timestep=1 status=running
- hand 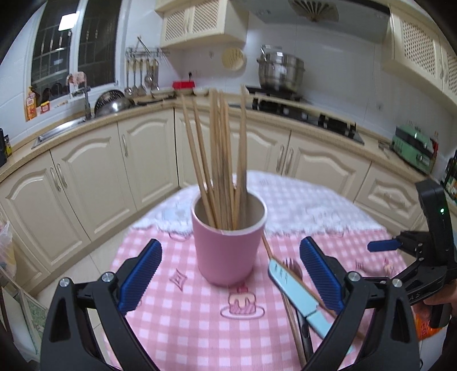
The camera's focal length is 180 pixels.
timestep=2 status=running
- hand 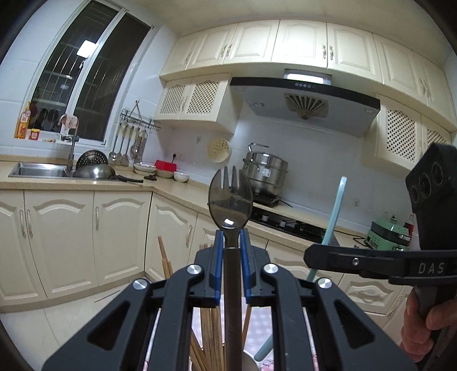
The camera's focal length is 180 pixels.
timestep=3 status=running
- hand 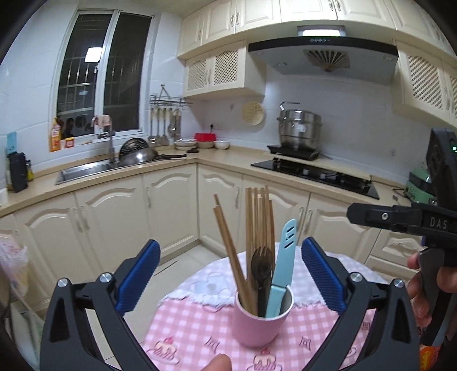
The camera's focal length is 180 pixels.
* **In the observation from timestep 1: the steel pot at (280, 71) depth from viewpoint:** 0.788 meters
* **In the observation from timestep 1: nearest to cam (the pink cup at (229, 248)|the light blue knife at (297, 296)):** the pink cup
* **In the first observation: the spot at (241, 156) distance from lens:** 0.204 meters
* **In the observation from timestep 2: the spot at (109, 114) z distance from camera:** 1.171 meters
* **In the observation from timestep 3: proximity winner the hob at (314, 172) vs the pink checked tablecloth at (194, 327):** the pink checked tablecloth
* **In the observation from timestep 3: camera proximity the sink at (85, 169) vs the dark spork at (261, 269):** the dark spork
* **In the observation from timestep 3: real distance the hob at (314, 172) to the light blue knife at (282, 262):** 0.752 meters
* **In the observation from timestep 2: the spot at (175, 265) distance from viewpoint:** 1.029 meters
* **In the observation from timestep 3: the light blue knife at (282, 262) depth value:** 0.224 meters
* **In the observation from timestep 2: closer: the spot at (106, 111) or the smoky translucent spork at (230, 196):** the smoky translucent spork at (230, 196)
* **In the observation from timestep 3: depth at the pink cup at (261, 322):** 0.163 meters
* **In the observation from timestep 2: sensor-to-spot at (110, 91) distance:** 1.081 meters
